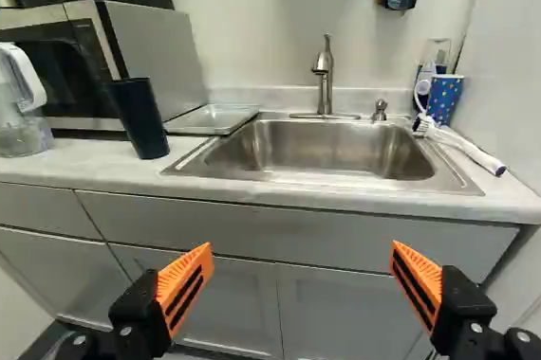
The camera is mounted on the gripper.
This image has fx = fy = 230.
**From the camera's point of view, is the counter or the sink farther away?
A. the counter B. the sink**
B.

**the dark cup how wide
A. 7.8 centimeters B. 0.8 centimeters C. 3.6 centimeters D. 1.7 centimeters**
A.

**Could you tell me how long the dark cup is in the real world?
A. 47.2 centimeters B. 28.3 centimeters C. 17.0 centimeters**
C.

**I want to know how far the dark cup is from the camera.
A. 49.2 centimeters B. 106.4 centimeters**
A.

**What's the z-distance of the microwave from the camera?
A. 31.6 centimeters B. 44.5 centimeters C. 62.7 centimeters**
C.

